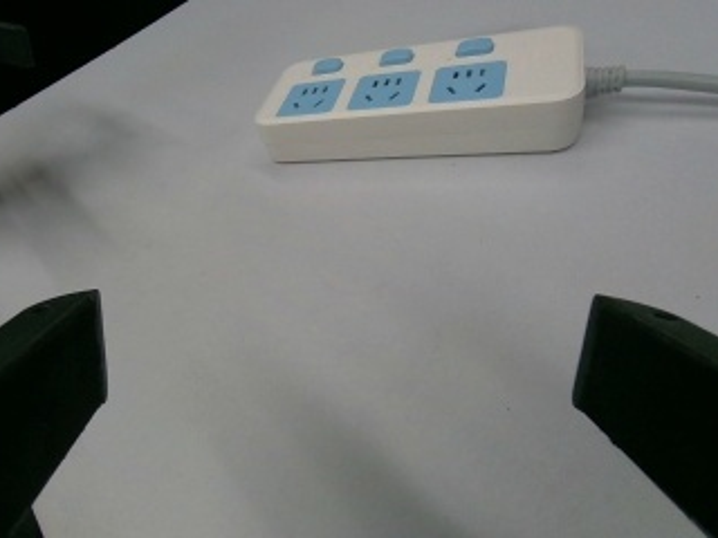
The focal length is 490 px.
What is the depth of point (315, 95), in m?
0.28
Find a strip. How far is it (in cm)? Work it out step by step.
Location: (425, 93)
Edge pixels: (259, 125), (587, 84)
Span in the image = √((587 - 259)² + (125 - 84)²) = 331 px
Actual span ≈ 15.9 cm
Depth = focal length · actual span / span in the image = 490 · 15.9 / 331 = 23.5 cm
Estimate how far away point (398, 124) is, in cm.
24.5
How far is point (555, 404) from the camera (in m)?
0.16
